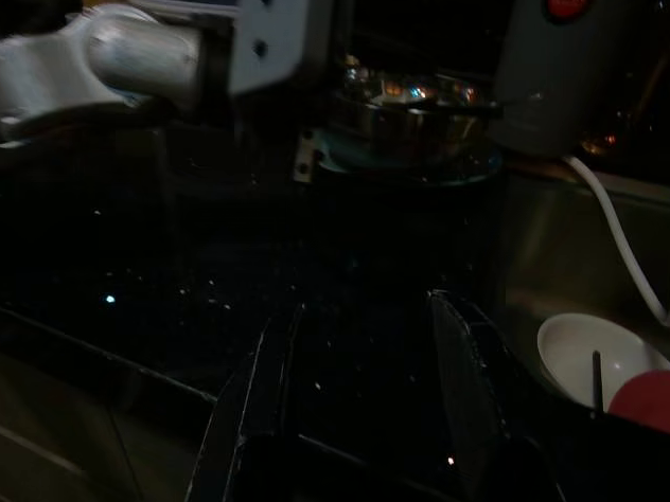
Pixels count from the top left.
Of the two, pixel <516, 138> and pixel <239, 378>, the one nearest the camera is pixel <239, 378>.
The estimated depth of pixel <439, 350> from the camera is 10 centimetres.
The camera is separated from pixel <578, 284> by 49 centimetres.
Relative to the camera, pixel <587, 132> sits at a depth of 48 centimetres.
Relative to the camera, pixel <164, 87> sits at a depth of 22 centimetres.
